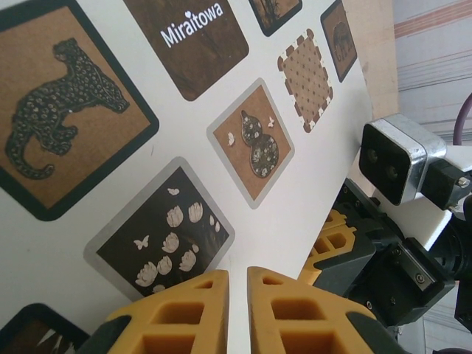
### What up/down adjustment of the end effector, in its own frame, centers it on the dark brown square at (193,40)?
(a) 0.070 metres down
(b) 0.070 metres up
b

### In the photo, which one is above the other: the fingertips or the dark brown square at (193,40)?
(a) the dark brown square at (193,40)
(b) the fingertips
a

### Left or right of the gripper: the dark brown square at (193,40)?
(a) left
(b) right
a

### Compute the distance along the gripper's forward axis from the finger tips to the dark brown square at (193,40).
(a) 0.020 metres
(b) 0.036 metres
b

